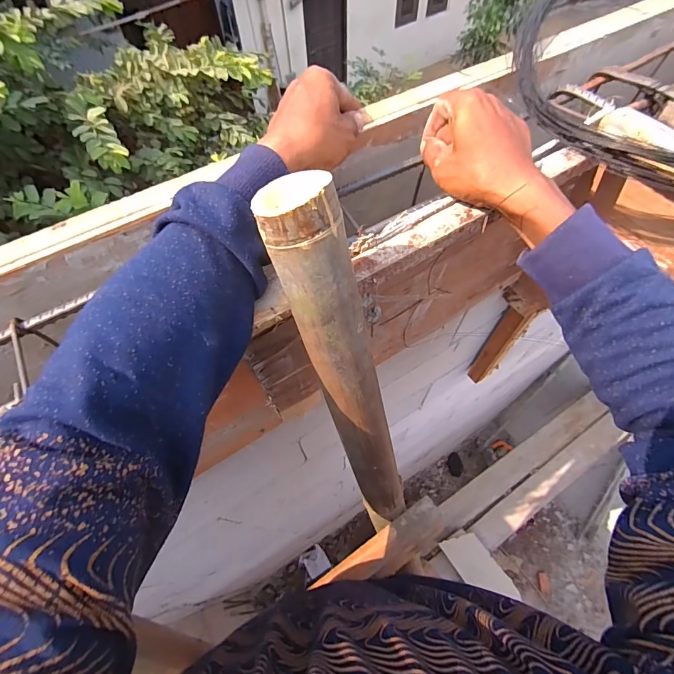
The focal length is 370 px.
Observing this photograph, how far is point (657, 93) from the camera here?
431 mm

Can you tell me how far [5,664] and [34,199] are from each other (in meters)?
2.25

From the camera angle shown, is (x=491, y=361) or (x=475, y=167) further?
(x=491, y=361)

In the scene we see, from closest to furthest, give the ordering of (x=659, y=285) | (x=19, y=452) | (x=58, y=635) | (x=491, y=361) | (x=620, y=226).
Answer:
(x=58, y=635) < (x=19, y=452) < (x=659, y=285) < (x=620, y=226) < (x=491, y=361)

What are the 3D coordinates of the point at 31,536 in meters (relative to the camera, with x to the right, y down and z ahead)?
(-0.133, 0.087, 0.163)

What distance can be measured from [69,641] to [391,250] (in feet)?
1.02

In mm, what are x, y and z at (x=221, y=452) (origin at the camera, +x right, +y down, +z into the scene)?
(-161, 161, 520)

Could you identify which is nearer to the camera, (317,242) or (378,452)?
(317,242)

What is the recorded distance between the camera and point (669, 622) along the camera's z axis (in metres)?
0.19

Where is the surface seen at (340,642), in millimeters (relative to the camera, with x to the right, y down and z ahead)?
(2, 204, 250)

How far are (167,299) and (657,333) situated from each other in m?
0.33

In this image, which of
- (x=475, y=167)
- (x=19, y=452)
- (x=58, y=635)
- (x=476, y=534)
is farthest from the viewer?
(x=476, y=534)

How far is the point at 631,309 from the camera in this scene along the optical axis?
0.878 feet

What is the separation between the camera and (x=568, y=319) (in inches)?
12.07

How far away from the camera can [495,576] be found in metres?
1.77

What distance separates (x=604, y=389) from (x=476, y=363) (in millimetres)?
706

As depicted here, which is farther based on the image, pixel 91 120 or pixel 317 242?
pixel 91 120

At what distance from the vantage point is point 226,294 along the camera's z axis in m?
0.26

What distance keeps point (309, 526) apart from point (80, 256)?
200.3 centimetres

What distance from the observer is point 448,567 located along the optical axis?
6.114 feet

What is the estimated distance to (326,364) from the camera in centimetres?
30.2

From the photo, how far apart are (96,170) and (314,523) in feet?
7.73

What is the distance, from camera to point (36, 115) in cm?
208.1
